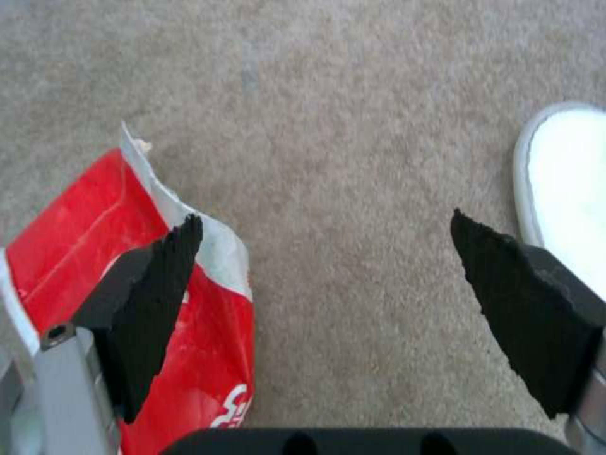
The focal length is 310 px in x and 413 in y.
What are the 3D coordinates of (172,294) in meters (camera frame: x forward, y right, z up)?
(0.102, -0.043, -0.016)

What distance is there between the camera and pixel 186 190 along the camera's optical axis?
0.230m

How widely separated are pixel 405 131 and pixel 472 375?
15.1cm

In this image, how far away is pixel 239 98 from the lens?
0.898ft

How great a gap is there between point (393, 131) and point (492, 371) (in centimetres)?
15.2

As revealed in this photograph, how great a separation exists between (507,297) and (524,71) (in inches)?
11.23

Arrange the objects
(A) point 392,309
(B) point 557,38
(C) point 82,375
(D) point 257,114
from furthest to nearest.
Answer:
(B) point 557,38 > (D) point 257,114 > (A) point 392,309 > (C) point 82,375

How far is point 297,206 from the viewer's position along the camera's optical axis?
226 millimetres

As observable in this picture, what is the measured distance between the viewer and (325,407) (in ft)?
0.558

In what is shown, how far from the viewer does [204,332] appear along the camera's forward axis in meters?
0.148

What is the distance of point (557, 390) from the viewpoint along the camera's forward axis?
77mm

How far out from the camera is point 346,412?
6.67 inches

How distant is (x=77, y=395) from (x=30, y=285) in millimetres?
151

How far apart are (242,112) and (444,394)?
21.7cm

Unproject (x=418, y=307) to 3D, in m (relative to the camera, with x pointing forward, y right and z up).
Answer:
(0.195, 0.073, -0.037)

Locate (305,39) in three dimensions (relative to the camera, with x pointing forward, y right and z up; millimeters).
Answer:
(313, 3, 145)

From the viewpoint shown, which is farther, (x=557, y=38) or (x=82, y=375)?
(x=557, y=38)

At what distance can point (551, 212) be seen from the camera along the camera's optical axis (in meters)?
0.200

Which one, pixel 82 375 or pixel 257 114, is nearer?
pixel 82 375

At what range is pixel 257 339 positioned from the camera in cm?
18.5

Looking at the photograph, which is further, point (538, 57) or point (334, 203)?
point (538, 57)

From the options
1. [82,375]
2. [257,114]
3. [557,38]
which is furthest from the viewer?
[557,38]

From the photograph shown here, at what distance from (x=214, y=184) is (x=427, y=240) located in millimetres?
158
